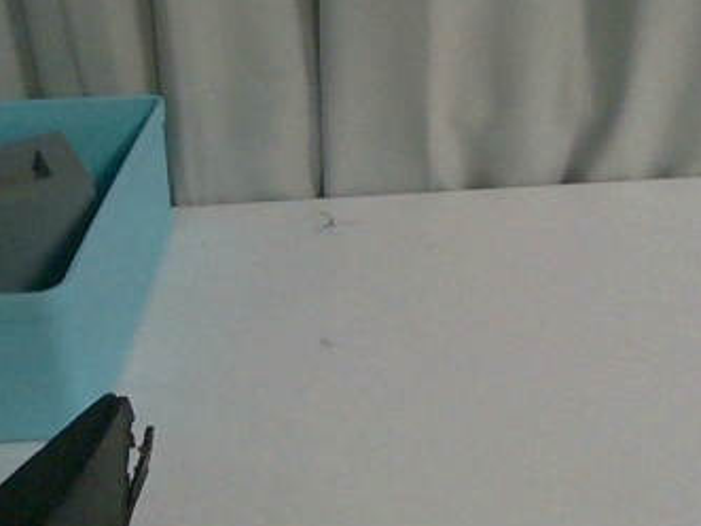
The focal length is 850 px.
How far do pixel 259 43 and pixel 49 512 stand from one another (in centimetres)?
53.8

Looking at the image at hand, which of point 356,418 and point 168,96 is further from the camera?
point 168,96

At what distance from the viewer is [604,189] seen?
661mm

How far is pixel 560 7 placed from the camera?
23.11 inches

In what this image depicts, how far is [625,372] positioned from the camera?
493mm

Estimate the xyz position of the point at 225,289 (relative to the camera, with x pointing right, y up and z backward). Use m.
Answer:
(-0.084, -0.017, -0.574)

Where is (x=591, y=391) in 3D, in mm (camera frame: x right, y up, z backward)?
(137, -73, -481)

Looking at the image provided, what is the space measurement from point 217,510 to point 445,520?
112mm

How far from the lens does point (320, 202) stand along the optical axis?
66.2 centimetres

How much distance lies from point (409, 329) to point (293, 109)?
0.642ft

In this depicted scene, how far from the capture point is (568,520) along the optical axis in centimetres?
41.0

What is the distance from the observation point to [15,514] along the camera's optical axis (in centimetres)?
8.0

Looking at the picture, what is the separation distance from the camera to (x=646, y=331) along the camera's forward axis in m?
0.520

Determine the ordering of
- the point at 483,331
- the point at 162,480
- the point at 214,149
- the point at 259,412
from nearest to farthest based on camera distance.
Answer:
the point at 162,480, the point at 259,412, the point at 483,331, the point at 214,149

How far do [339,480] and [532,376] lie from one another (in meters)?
0.132

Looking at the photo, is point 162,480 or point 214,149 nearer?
point 162,480

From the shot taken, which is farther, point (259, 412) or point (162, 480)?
point (259, 412)

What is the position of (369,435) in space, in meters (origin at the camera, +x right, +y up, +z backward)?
(0.011, -0.093, -0.461)

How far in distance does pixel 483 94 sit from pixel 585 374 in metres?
0.238

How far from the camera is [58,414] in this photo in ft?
1.478

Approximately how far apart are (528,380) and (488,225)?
6.58 inches

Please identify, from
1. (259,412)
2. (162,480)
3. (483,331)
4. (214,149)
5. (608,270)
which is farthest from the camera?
(214,149)

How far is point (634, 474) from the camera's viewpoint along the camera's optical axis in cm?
43.1
